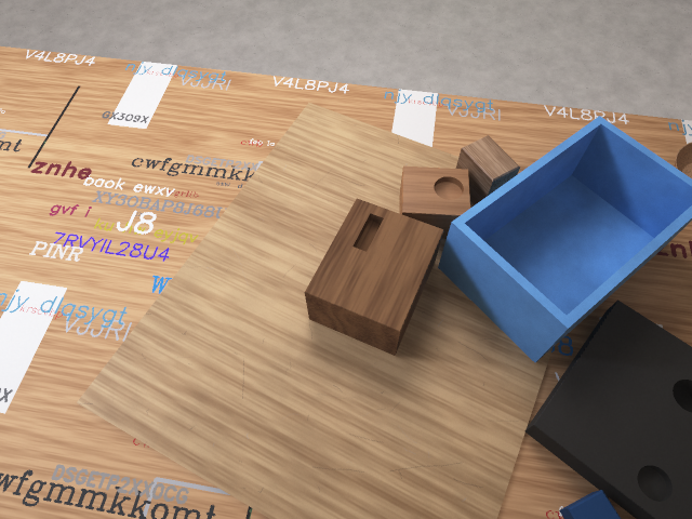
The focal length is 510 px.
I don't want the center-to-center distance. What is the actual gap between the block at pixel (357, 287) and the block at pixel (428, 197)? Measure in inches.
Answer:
0.5
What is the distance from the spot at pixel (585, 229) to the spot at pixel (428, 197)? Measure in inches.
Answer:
6.5
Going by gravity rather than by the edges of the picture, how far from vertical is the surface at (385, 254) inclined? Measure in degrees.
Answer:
90
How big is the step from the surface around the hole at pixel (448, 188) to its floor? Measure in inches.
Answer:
0.3
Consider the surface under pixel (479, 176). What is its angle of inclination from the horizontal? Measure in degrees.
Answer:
89
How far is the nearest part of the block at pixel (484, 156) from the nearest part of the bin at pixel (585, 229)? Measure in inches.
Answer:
0.6
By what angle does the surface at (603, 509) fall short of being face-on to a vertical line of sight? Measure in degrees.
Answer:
0
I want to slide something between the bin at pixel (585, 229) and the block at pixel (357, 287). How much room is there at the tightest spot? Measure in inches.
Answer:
0.2
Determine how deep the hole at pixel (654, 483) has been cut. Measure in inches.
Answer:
0.3
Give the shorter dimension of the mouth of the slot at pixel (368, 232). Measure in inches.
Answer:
0.5
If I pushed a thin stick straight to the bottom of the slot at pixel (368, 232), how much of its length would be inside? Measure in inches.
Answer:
0.4
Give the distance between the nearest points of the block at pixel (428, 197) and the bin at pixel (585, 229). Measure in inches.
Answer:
0.3
